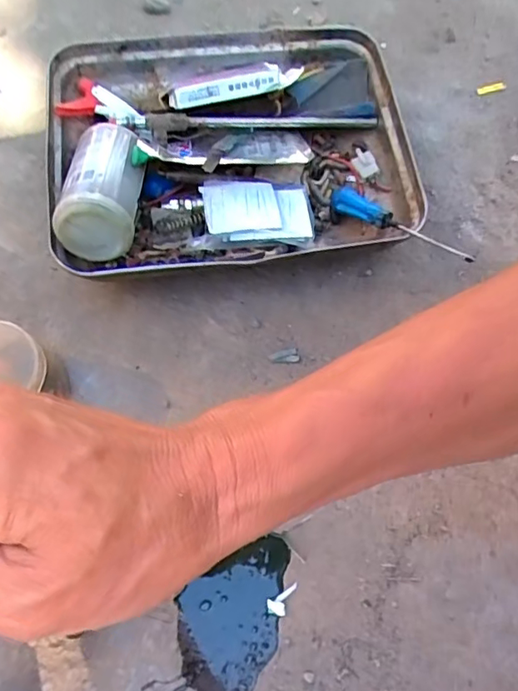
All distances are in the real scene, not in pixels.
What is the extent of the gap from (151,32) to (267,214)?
1.007ft

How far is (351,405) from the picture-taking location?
0.205 meters

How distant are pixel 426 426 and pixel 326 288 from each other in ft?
1.140

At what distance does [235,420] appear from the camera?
21.2 cm

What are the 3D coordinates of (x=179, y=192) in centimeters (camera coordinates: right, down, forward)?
(-8.1, -15.6, 55.4)

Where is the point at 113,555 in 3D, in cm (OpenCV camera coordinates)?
(-4.3, 6.3, 16.3)

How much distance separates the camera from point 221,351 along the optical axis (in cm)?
52.2

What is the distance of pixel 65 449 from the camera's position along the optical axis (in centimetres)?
16.5

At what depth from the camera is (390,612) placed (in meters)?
0.446

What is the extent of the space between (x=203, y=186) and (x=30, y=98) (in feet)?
0.846

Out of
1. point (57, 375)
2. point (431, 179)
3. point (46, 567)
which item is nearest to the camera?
point (46, 567)

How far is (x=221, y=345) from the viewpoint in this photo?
52.5cm

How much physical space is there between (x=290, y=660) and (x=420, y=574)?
0.418 ft

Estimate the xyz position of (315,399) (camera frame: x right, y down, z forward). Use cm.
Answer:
(2.1, 2.1, 20.8)

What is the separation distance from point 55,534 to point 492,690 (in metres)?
0.420

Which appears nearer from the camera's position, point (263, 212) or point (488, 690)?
point (488, 690)

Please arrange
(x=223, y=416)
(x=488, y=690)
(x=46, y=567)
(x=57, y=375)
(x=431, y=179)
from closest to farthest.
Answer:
(x=46, y=567), (x=223, y=416), (x=488, y=690), (x=57, y=375), (x=431, y=179)

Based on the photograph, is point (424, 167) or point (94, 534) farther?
point (424, 167)

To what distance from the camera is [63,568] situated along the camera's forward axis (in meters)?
0.155

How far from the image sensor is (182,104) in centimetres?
53.6

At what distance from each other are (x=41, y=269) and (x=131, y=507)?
43.8cm

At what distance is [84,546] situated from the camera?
6.22 inches

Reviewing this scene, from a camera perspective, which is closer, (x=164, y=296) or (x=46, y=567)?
(x=46, y=567)
